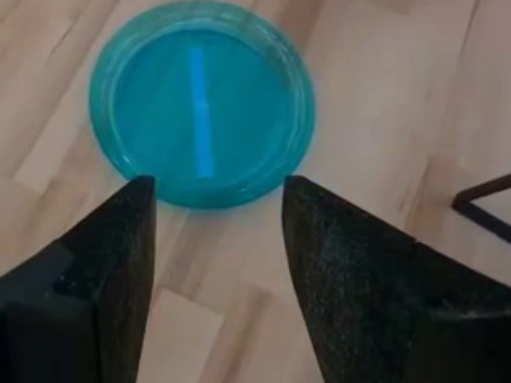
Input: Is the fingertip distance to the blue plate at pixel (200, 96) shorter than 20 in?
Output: yes
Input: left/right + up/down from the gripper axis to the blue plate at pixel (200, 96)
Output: right: 0.1 in and down: 2.3 in
